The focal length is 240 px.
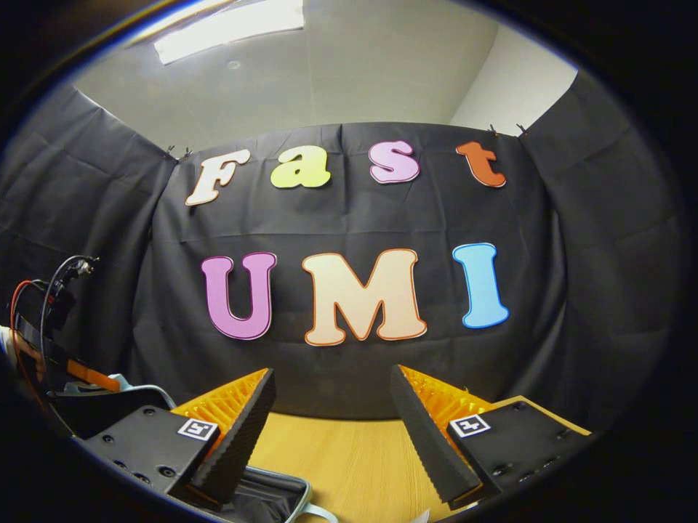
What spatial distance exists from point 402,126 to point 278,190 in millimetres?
691

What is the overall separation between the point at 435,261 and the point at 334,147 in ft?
2.283

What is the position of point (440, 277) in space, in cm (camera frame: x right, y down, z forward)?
(30.7, 6.0, 73.9)

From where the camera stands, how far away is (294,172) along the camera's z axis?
2.893 feet

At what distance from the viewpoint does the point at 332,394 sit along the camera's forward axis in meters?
0.641

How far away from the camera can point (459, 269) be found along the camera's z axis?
73.8 centimetres

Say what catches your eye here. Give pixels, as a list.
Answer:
- suitcase (275, 494)
- table (341, 450)

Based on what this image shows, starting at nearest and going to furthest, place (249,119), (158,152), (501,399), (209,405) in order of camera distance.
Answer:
(209,405)
(501,399)
(158,152)
(249,119)

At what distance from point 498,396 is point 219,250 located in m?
1.224

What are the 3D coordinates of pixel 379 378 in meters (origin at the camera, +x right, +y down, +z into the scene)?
(0.102, 0.420, 0.649)

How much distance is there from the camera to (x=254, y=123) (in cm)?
201.3

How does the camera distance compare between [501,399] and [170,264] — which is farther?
[170,264]

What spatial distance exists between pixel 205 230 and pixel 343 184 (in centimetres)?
59.2

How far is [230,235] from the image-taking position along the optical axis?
0.791 meters

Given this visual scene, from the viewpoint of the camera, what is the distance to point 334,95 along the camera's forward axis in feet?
5.662

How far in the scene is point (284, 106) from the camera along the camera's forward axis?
5.960ft

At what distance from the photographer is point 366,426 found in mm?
588
